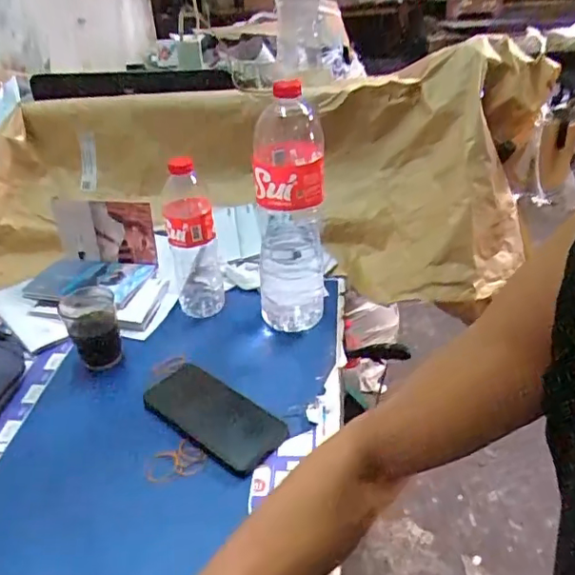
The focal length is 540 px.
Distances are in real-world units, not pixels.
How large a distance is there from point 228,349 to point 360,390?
103.7cm

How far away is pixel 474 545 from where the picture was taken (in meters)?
1.28

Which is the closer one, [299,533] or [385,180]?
[299,533]

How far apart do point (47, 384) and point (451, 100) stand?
2.269 ft

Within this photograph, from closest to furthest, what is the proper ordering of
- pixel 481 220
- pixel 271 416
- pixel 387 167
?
1. pixel 271 416
2. pixel 481 220
3. pixel 387 167

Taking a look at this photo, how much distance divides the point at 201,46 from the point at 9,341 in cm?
78.5

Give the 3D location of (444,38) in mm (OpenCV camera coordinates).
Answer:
(667, -1060, 2291)

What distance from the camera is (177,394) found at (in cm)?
64.0

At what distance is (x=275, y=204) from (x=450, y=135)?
33.9 centimetres

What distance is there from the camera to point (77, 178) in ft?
3.13

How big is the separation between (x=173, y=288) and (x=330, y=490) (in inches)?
18.98

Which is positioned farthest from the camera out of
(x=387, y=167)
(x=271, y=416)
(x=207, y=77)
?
(x=207, y=77)

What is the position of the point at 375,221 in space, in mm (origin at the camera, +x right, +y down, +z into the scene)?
(141, -106, 859)

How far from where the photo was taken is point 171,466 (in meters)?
0.55

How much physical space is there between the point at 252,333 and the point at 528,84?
0.55m

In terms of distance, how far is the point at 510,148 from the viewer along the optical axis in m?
0.86

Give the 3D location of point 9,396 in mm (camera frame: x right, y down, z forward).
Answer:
(-334, 131, 647)

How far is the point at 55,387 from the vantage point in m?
0.65

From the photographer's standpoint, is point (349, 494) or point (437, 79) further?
point (437, 79)

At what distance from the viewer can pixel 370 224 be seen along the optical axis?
865 mm

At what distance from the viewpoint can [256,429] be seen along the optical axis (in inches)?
23.51

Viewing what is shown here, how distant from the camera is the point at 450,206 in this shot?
77.8cm

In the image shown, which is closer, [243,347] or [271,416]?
[271,416]
